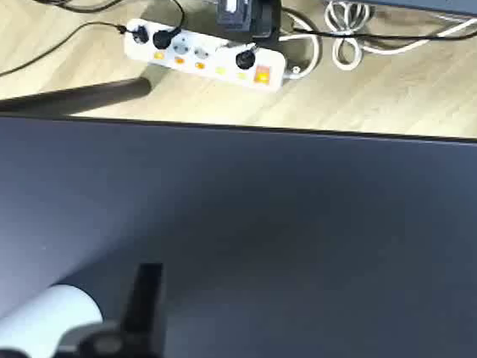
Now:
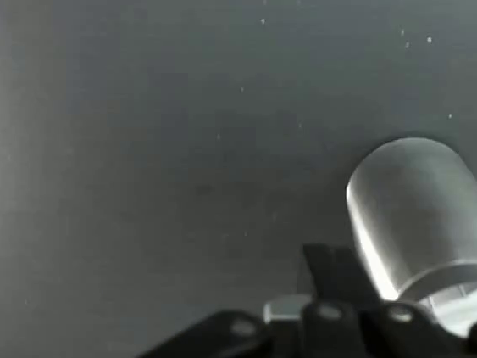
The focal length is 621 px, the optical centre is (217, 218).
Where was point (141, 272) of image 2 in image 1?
out of view
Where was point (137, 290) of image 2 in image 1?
out of view
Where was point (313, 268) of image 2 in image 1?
on the gripper
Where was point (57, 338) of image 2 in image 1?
out of view
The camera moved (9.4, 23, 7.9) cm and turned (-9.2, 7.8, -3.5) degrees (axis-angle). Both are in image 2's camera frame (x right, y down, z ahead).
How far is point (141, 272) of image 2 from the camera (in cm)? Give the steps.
In image 1: out of view, so can't triangulate
Estimated depth ≈ 56.6 cm
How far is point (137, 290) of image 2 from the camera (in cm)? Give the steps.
In image 1: out of view, so can't triangulate
Estimated depth ≈ 57.4 cm
